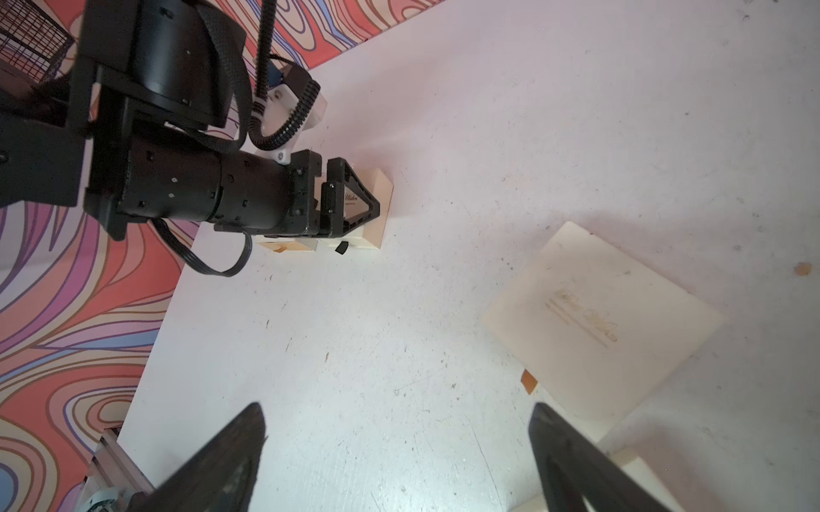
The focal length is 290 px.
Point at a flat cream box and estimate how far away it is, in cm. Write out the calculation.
Pixel: (599, 319)
Edges: (535, 378), (650, 268)
Span in pixels = sqrt((650 - 535)**2 + (378 - 268)**2) = 159 px
True span ~ 9.2 cm
Depth = focal length * true span / span in pixels = 290 * 9.2 / 159 = 16.8 cm
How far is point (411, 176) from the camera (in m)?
0.347
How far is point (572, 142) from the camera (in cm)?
25.9
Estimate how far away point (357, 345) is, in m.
0.305
